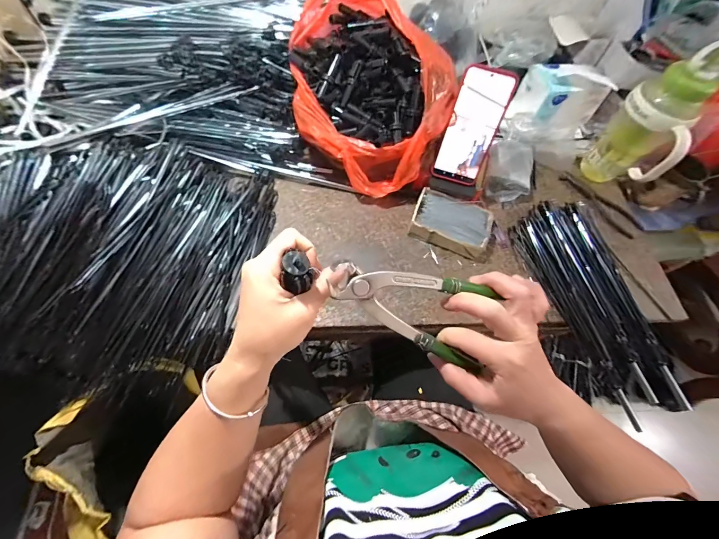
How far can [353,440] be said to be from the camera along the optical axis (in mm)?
328

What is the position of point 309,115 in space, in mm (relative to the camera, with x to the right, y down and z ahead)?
(-80, -245, 505)

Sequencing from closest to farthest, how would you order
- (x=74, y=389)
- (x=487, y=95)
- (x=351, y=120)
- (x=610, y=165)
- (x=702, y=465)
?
1. (x=74, y=389)
2. (x=487, y=95)
3. (x=351, y=120)
4. (x=610, y=165)
5. (x=702, y=465)

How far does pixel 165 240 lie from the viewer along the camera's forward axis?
458 millimetres

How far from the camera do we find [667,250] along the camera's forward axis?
77.1cm

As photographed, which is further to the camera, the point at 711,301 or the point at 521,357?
the point at 711,301

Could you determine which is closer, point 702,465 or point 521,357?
point 521,357

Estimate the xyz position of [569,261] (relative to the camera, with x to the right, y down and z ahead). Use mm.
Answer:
(359, -14, 544)

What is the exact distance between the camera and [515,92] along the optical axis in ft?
2.37

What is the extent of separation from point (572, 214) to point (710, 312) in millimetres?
1075

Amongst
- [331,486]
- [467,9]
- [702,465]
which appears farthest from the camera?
[702,465]

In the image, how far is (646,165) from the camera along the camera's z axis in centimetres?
60.6

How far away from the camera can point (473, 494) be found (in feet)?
0.79

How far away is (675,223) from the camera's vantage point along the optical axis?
710 millimetres

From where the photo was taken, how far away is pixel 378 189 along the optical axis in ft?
1.84

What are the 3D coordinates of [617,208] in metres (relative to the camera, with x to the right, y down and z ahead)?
(0.507, -0.119, 0.625)

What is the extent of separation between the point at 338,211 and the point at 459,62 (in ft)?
1.40

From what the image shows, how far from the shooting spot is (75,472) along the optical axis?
1.543 feet

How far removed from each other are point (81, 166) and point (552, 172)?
32.51 inches

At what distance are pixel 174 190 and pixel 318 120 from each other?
0.24m

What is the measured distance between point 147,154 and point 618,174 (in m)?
0.91

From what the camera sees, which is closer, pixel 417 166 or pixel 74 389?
pixel 74 389

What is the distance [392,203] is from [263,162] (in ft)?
0.80
